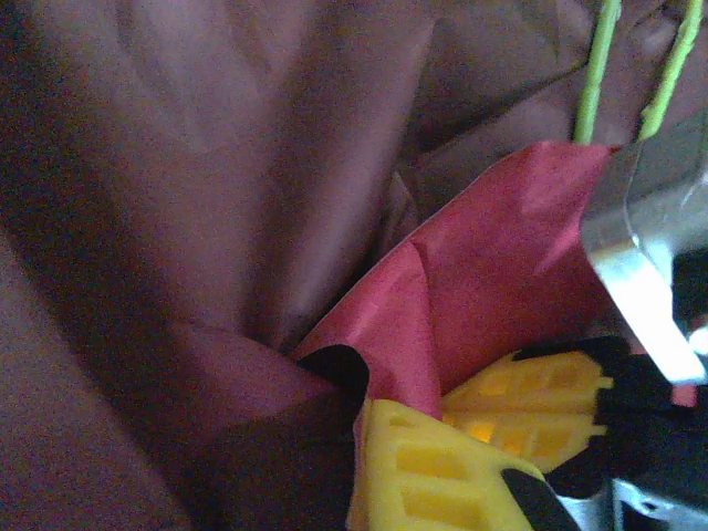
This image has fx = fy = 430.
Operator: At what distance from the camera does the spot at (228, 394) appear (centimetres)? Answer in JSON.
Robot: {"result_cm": 12.1}
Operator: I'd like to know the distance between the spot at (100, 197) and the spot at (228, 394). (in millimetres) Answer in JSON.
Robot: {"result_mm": 66}
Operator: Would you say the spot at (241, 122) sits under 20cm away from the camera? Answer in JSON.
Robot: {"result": true}
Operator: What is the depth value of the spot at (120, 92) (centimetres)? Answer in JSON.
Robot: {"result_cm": 11.6}
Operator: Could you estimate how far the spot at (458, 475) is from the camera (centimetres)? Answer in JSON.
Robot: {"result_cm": 6.9}
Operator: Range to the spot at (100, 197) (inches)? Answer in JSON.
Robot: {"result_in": 4.7}
